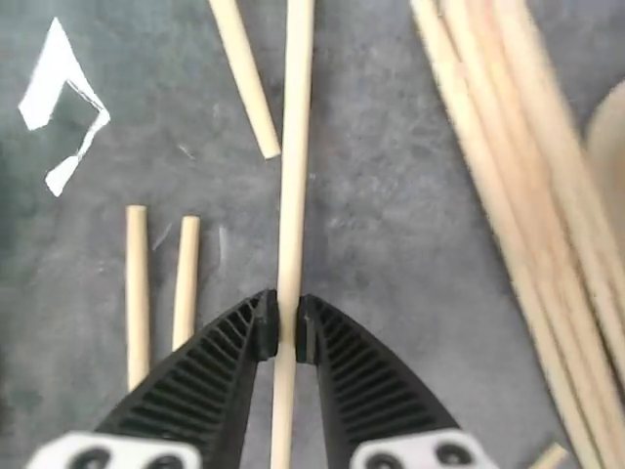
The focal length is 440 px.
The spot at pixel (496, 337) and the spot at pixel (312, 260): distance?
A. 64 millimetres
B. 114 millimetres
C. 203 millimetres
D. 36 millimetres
A
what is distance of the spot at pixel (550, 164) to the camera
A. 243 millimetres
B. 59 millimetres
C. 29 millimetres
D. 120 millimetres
D
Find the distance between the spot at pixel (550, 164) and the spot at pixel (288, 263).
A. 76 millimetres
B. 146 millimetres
A
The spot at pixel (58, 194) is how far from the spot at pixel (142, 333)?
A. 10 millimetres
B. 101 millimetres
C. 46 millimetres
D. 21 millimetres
C
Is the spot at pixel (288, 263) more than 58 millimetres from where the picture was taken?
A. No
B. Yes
B
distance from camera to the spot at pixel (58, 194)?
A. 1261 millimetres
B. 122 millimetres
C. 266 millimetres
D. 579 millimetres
B
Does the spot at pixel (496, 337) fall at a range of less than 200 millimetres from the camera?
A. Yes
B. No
A
